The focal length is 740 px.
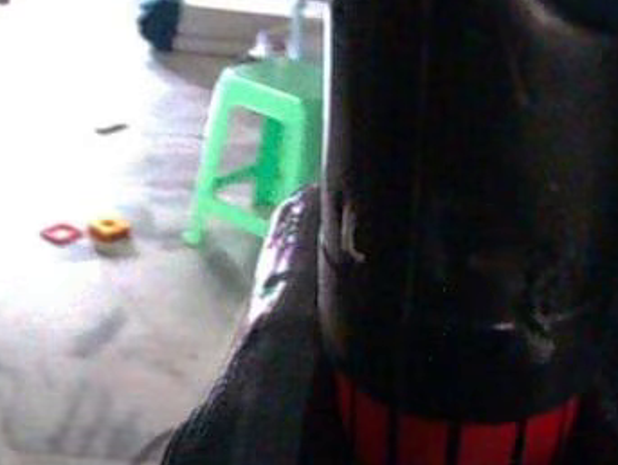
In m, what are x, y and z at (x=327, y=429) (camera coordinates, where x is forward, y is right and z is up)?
(0.063, 0.002, -0.017)

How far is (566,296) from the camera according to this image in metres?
0.06

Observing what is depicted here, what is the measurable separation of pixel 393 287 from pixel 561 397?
0.02 metres

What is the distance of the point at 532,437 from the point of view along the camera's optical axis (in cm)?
5.9

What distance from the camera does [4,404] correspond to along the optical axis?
1.17 metres

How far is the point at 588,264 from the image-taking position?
0.05 m

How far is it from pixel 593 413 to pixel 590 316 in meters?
0.01

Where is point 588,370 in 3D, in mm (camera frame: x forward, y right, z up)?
(60, 23, -12)

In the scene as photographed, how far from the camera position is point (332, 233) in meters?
0.06

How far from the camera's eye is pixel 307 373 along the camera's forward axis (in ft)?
0.22

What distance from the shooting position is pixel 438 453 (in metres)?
0.06

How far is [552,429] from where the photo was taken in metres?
0.06

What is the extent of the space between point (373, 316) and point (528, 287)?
0.01 meters

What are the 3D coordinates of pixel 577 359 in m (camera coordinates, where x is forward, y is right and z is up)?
(0.058, 0.022, -0.010)

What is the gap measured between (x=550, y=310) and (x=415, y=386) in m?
0.01

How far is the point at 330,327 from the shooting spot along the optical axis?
63 mm
